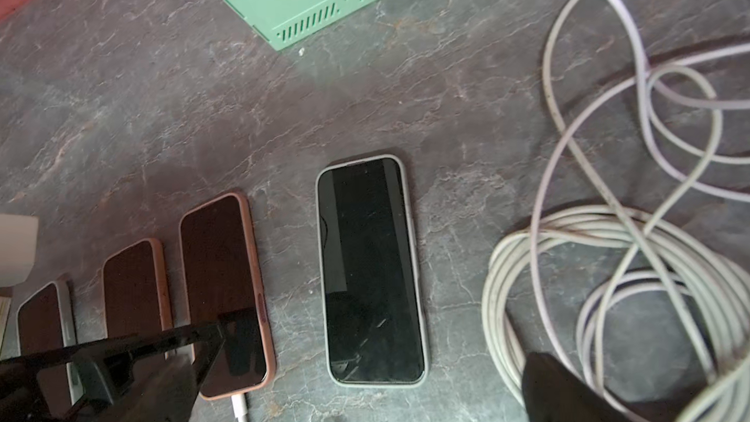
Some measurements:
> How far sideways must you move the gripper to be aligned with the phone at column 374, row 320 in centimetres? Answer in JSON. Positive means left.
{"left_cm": -1.4}
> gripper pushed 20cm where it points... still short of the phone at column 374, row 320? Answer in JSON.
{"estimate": false}
